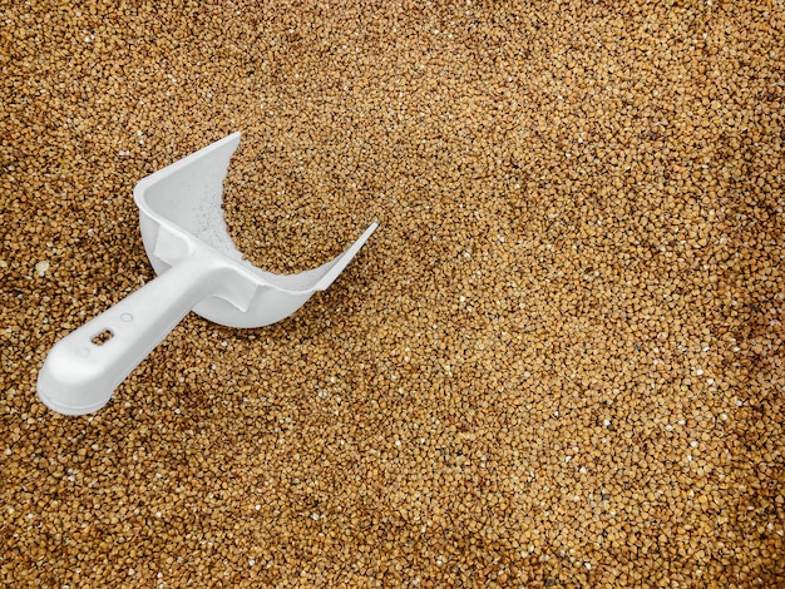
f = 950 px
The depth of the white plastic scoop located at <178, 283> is 20.4 in.
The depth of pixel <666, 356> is 25.3 in.
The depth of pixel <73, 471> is 23.2 in.
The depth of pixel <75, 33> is 26.1 in.
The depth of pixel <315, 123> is 26.9 in.
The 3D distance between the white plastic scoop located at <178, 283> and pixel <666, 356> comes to 13.0 in.
